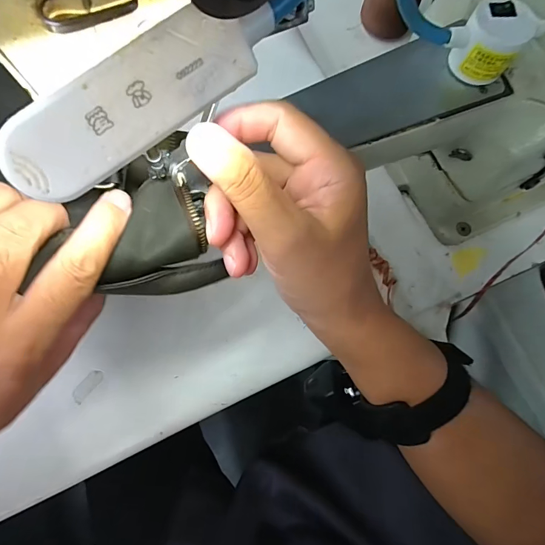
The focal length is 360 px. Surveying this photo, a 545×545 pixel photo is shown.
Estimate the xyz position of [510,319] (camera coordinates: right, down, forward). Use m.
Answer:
(0.362, 0.073, 0.562)

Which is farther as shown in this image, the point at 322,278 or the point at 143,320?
the point at 143,320

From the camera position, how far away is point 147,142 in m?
0.10

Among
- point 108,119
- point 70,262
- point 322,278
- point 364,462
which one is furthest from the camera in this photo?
point 364,462

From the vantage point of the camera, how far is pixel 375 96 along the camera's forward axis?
0.24 m

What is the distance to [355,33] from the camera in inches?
17.86

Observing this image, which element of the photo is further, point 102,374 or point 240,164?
point 102,374

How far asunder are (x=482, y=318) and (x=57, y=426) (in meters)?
0.60

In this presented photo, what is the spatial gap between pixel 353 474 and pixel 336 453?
0.03 m

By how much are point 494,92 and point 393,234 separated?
0.14 meters

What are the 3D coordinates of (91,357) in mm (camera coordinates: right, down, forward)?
(-163, 77, 313)

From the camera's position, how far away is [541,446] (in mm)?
238

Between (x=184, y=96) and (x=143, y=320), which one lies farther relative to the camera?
(x=143, y=320)

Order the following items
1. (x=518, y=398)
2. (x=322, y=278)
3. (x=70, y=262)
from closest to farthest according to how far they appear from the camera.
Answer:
(x=70, y=262) < (x=322, y=278) < (x=518, y=398)

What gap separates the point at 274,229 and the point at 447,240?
28.0 centimetres

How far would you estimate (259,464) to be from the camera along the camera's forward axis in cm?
46.9

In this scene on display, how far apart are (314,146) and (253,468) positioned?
434 mm

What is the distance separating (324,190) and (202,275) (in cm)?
8.6

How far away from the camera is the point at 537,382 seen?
543mm

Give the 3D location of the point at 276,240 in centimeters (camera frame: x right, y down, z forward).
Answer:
(0.1, -1.5, 16.8)

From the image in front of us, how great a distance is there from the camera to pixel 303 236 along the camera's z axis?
169 millimetres

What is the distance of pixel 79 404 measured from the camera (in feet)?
1.00

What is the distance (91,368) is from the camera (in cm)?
31.2
